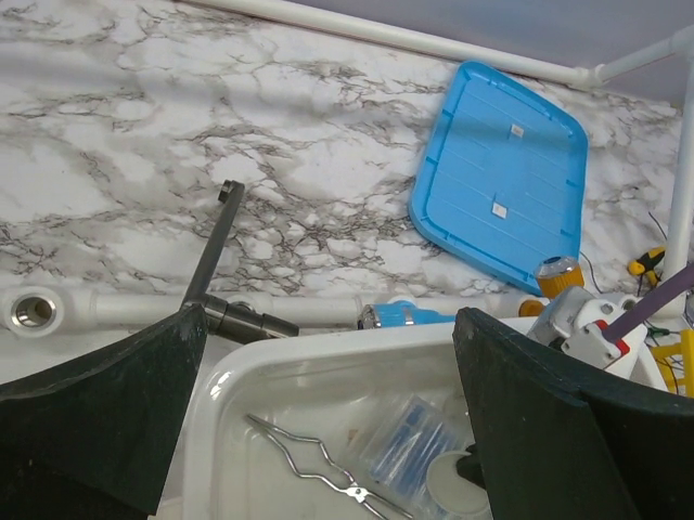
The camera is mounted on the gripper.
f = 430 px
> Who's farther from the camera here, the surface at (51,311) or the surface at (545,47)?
The surface at (545,47).
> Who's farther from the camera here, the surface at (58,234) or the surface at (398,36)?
The surface at (398,36).
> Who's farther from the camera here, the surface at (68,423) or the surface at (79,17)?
The surface at (79,17).
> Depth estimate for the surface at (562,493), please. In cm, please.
7.6 cm.
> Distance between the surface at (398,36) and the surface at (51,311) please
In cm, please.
55.0 cm.
